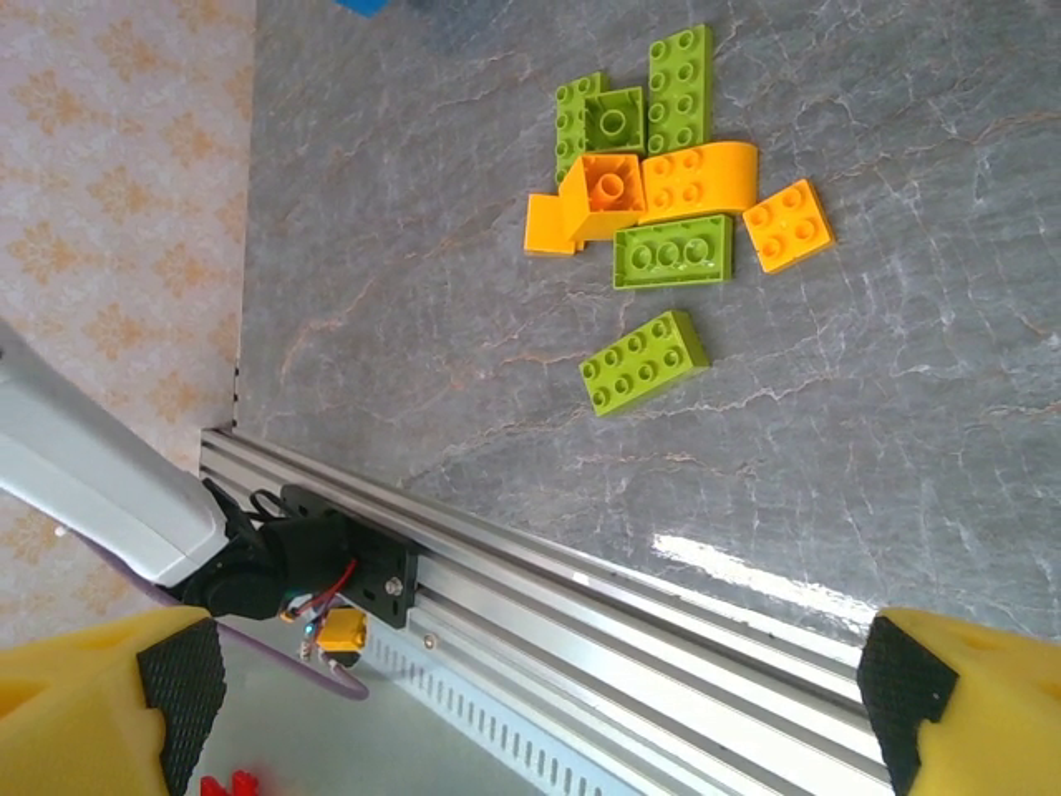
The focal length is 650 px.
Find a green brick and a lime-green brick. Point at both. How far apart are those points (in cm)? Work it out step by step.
Green brick: at (660, 352), depth ≈ 32.5 cm
Lime-green brick: at (680, 58), depth ≈ 32.7 cm
Difference in the image plane ≈ 15.0 cm
Depth difference = 32.7 - 32.5 = 0.2 cm
Total distance = √(difference in the image plane² + depth difference²) = √(15.0² + 0.2²) = 15.0 cm
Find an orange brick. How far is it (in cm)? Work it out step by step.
Position in the image: (789, 231)
Edge pixels: (772, 196), (802, 257)
Span in the image = √((802 - 772)² + (257 - 196)²) = 68 px
Actual span ≈ 3.2 cm
Distance = focal length · actual span / span in the image = 650 · 3.2 / 68 = 30.6 cm
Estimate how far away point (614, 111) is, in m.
0.336
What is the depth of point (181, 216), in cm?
71.1
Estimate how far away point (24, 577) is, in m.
0.648
